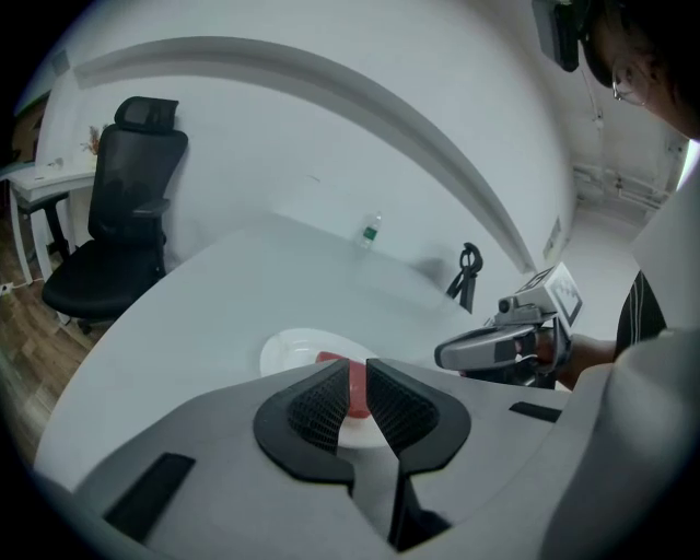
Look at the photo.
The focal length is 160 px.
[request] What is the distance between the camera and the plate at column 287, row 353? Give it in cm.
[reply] about 16 cm
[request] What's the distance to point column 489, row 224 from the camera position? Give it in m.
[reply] about 1.09 m
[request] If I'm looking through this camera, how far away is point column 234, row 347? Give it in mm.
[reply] about 142 mm
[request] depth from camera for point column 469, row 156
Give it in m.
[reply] about 0.67 m
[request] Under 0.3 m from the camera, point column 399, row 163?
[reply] nope
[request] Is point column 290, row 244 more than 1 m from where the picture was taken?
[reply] nope
